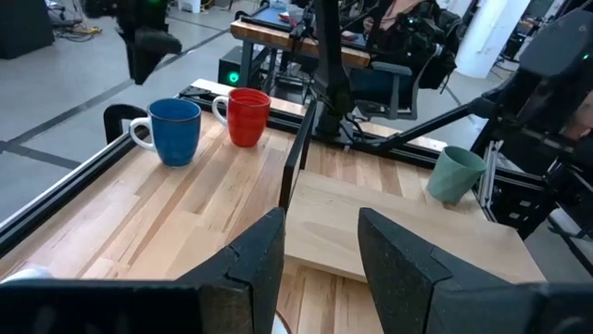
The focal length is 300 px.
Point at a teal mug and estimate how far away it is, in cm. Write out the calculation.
Location: (453, 174)
Edges: (437, 200), (469, 151)
Size in the image = √((469 − 437)² + (200 − 151)²) = 59 px
True size ≈ 12.4 cm
Depth = focal length × true size / size in the image = 300 × 12.4 / 59 = 63.1 cm
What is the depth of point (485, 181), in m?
0.68
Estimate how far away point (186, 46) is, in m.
3.73
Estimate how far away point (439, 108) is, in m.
3.49
